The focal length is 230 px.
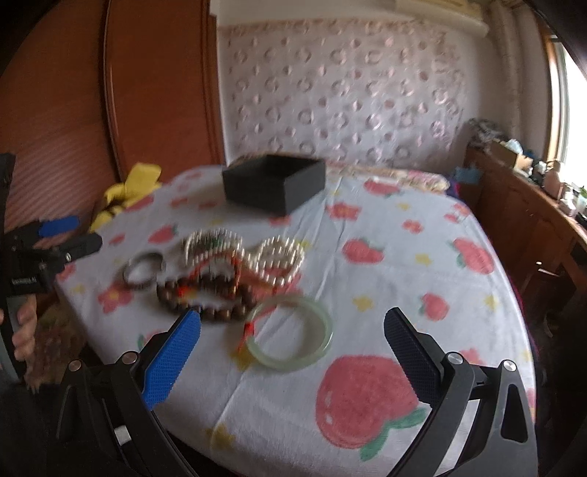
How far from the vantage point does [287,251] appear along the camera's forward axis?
0.812 ft

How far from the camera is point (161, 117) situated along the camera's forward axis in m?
0.84

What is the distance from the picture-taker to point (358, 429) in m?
0.11

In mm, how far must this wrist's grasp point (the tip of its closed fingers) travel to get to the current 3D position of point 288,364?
54

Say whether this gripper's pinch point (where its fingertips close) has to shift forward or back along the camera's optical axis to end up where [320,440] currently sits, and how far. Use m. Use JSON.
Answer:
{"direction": "back", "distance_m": 0.026}

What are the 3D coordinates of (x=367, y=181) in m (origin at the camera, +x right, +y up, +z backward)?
(0.156, 0.139, -0.439)

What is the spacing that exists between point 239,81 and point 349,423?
2.52 metres

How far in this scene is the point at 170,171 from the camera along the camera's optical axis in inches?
39.72

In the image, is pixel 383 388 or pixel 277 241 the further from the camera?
pixel 277 241

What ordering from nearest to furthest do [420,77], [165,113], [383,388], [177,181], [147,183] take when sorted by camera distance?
[383,388], [177,181], [147,183], [165,113], [420,77]

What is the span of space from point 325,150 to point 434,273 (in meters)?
2.07

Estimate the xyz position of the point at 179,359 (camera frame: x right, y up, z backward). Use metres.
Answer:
(-0.050, -0.049, -0.082)

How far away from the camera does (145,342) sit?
0.16 meters

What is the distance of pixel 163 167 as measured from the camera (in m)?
0.96

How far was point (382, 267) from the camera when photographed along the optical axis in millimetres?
232

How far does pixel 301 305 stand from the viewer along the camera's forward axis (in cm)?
19.6

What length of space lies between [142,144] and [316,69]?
5.406 ft

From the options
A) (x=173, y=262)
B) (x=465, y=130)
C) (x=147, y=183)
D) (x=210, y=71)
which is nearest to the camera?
(x=173, y=262)

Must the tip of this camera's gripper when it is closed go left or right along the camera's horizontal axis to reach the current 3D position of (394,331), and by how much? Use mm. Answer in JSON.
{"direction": "right", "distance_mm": 46}

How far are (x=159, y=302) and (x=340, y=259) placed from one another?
199 millimetres

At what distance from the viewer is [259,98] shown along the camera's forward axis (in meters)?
1.86

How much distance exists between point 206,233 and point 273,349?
170 mm

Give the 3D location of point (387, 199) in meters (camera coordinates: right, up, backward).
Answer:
(0.168, 0.086, -0.369)

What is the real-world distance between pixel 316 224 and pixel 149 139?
98.8 cm

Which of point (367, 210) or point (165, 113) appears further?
point (165, 113)

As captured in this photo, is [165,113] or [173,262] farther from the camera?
[165,113]

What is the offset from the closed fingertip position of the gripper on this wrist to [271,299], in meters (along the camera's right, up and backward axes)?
(-0.020, -0.011, -0.074)
